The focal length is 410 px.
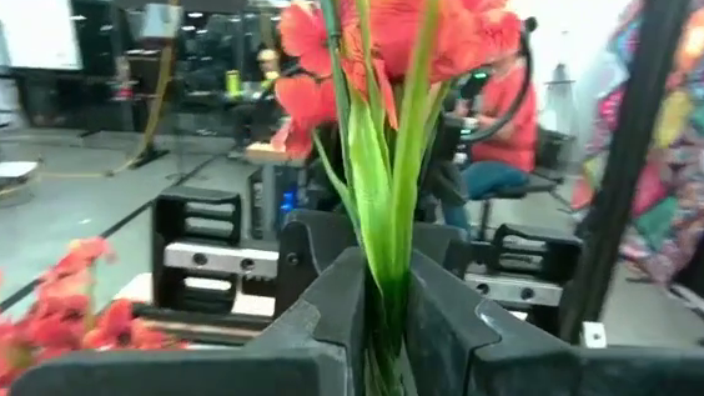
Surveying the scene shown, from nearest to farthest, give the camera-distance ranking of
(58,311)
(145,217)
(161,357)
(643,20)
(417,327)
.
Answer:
1. (161,357)
2. (417,327)
3. (58,311)
4. (643,20)
5. (145,217)

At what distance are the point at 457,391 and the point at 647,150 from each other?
534 millimetres

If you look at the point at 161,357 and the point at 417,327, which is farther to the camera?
the point at 417,327

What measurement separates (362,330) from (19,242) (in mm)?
3259

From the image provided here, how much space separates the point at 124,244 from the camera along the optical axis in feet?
8.44

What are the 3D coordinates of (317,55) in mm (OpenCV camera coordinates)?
(-10, -39, 112)

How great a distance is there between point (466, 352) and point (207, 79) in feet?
14.45

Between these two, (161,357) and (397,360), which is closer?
(161,357)

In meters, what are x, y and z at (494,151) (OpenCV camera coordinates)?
(0.730, -0.236, 2.084)

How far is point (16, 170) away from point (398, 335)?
439.1cm

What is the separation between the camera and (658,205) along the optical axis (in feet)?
8.30

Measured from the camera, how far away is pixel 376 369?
0.324 ft

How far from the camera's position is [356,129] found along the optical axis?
0.10 meters

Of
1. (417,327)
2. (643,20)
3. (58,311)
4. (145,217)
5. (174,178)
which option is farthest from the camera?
(174,178)

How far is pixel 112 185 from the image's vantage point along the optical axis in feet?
11.56

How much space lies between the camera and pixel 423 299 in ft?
0.27

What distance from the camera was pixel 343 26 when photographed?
0.10m

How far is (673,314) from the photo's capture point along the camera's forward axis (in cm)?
222.4

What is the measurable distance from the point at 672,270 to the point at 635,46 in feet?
8.27

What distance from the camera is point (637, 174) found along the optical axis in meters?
0.49

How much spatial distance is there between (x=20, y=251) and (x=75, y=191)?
104.5 cm

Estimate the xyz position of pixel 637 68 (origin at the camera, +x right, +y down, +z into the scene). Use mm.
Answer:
(319, -146, 455)

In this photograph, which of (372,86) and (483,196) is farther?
(483,196)
